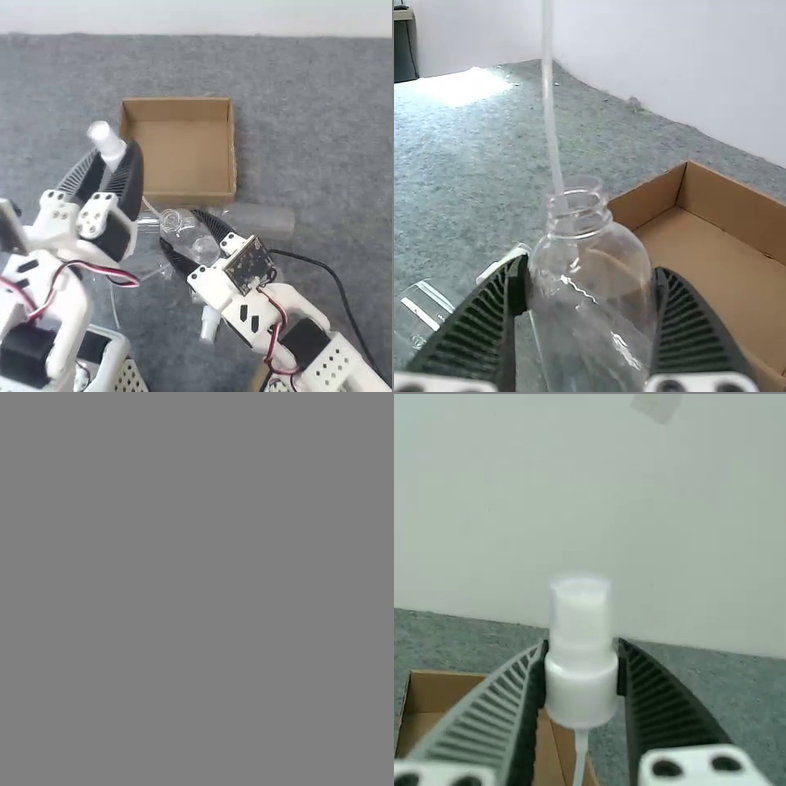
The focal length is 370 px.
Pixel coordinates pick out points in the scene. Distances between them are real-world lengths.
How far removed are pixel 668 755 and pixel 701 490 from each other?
0.49 metres

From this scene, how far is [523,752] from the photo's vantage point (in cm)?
8.7

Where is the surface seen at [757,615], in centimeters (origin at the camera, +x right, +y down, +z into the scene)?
(29.7, 4.6, 65.0)

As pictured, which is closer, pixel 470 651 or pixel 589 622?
pixel 589 622

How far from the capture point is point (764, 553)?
58.8 cm

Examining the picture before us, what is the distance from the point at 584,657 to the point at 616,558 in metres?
0.44

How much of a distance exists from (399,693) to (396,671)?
0.03 metres

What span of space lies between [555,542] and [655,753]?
1.485 feet

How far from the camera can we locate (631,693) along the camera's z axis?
0.324ft

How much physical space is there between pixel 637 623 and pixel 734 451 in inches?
11.51

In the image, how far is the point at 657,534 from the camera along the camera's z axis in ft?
1.75

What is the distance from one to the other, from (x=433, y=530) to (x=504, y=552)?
90 millimetres

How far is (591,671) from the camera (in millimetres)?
113

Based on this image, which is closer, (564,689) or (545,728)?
(564,689)

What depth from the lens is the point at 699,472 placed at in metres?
0.50

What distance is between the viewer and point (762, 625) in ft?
2.18

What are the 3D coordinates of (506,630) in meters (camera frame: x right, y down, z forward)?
(-0.109, 0.053, 0.489)

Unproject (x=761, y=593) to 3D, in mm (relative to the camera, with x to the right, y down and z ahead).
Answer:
(292, 6, 624)

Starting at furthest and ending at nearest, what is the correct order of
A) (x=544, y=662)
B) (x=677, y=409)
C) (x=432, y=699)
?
(x=677, y=409), (x=432, y=699), (x=544, y=662)

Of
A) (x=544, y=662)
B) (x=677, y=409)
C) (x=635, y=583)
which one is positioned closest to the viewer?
(x=544, y=662)

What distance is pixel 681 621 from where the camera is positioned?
0.63 meters

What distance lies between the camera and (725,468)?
501mm

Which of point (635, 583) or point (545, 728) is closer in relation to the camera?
point (545, 728)
